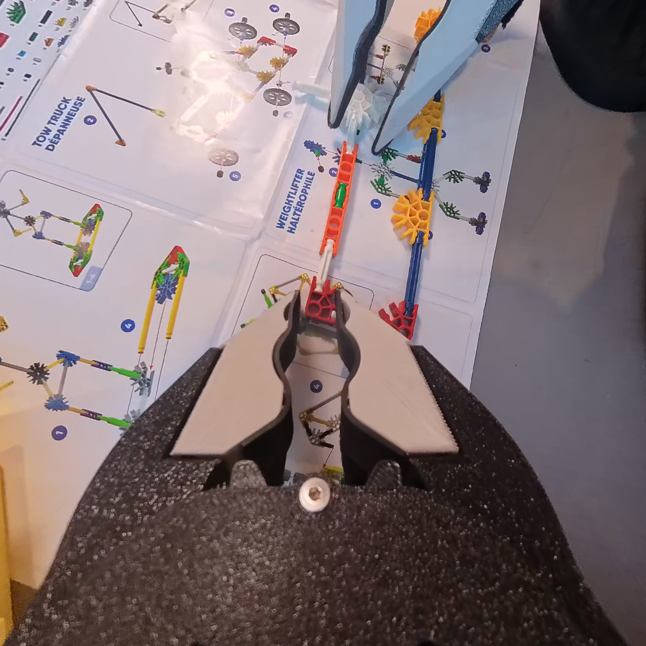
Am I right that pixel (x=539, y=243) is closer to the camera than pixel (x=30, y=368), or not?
no
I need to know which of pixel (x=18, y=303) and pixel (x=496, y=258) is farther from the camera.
pixel (x=496, y=258)
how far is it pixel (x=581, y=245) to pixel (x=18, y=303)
around 33.6 centimeters
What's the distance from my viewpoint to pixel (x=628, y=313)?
around 17.8 centimeters
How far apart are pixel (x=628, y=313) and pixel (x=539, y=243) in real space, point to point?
around 7.3 centimeters
